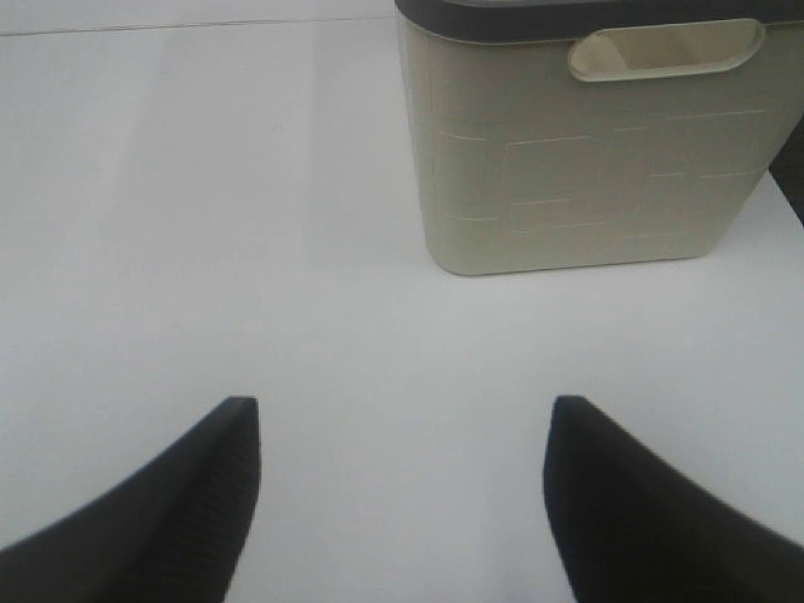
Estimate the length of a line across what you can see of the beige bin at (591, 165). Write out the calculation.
Real size: about 20.4 cm
Edges: (412, 138), (787, 138)
Size in pixels = 787 - 412 = 375 px
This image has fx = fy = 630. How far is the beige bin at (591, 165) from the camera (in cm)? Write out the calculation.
Depth = focal length * real size / size in pixels = 630 * 20.4 / 375 = 34.3 cm
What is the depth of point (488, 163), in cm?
35.0
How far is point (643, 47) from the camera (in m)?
0.386
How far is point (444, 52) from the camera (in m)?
0.296
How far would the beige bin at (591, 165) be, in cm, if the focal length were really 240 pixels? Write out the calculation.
Depth = focal length * real size / size in pixels = 240 * 20.4 / 375 = 13.1 cm
